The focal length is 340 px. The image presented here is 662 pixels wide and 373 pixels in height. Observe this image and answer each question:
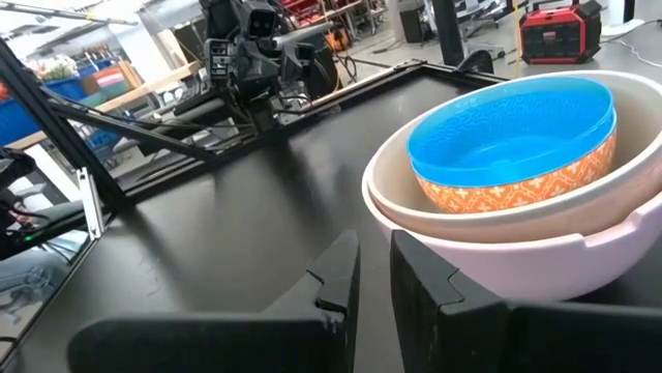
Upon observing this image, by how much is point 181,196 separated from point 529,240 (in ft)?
1.929

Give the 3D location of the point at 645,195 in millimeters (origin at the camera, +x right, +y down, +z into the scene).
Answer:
(135, 3, 143)

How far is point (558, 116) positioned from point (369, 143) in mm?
280

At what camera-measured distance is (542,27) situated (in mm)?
2389

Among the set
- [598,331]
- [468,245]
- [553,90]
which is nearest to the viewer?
[598,331]

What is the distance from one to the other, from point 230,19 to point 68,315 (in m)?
0.481

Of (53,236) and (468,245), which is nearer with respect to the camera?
(468,245)

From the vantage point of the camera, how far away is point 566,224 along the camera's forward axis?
0.473 ft

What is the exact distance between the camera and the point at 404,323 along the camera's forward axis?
0.085 metres

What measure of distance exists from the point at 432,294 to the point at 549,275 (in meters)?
0.117

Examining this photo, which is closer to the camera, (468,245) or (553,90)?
(468,245)

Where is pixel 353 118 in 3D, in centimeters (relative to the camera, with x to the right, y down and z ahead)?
(3.8, -12.7, 62.1)

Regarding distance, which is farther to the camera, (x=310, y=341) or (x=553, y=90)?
(x=553, y=90)

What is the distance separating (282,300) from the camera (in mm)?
62

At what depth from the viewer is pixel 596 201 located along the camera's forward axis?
0.454 feet

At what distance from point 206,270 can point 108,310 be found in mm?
127

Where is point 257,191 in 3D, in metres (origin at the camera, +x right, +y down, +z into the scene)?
(-0.114, 0.005, 0.508)

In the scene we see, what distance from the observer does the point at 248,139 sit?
27.73 inches

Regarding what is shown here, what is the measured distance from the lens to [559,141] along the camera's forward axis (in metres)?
0.245

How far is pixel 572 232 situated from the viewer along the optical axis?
146 millimetres

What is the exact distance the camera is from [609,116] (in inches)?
6.64

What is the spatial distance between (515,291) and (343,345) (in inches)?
5.52

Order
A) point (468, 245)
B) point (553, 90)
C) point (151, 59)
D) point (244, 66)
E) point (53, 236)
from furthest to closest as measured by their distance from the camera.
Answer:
point (151, 59) > point (53, 236) > point (244, 66) > point (553, 90) > point (468, 245)
